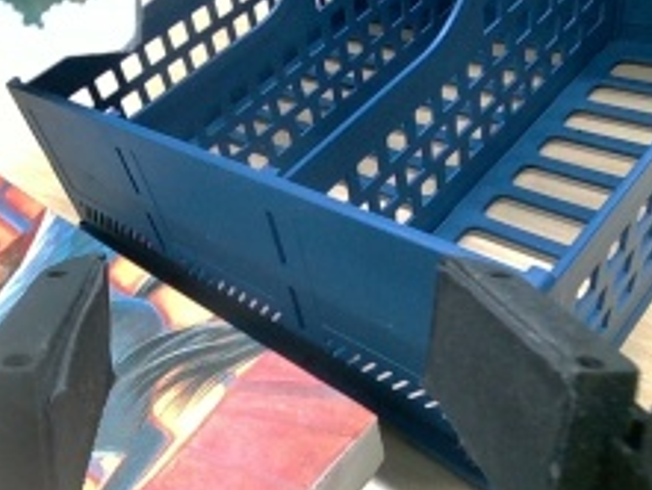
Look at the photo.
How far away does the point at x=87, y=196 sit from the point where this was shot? 31 centimetres.
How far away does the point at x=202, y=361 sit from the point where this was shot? 17 centimetres.
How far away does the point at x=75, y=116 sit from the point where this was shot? 25 centimetres.
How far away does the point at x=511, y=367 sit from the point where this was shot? 8 centimetres.
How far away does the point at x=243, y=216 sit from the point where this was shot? 21 centimetres.
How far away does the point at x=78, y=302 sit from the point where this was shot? 8 centimetres.
